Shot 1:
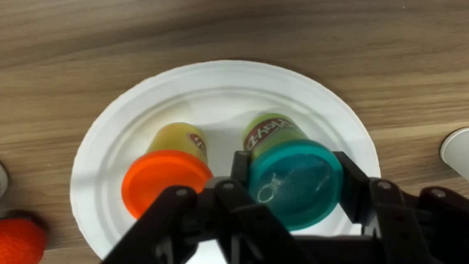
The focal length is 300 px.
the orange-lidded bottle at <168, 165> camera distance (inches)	6.2
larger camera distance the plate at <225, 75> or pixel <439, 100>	pixel <439, 100>
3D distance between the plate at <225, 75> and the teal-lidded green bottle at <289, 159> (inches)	2.6
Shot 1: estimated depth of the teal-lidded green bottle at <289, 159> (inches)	5.7
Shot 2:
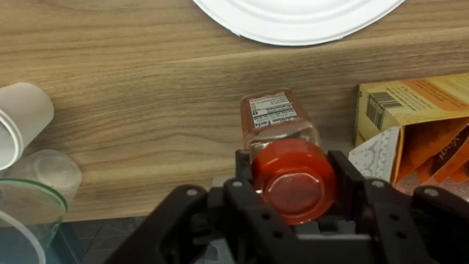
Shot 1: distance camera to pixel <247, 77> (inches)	7.1
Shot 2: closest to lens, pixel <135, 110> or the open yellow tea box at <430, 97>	open yellow tea box at <430, 97>
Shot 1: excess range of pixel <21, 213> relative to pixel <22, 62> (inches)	2.2
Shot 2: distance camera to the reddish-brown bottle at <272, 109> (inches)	7.7
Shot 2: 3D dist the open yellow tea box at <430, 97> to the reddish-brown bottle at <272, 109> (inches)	5.0
